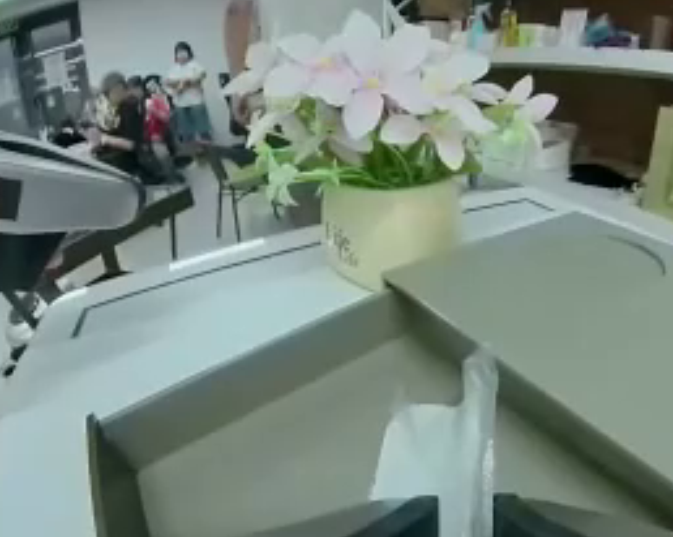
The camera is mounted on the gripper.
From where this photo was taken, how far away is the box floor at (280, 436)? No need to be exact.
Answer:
Looking through the camera, the box floor at (280, 436) is about 7 in away.
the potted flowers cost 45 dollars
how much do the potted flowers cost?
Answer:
45 dollars
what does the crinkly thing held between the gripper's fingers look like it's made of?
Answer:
it looks like clear, thin plastic.
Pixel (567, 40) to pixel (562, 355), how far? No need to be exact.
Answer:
Going straight from pixel (567, 40) to pixel (562, 355) covers 53 in.
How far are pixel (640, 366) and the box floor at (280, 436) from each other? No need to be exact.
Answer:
Straight-line distance, pixel (640, 366) to the box floor at (280, 436): 7 in.
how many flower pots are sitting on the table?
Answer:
there's one flower pot on the table.
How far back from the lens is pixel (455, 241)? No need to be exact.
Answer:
From where the picture was taken, pixel (455, 241) is about 12 in away.
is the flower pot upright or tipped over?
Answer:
upright
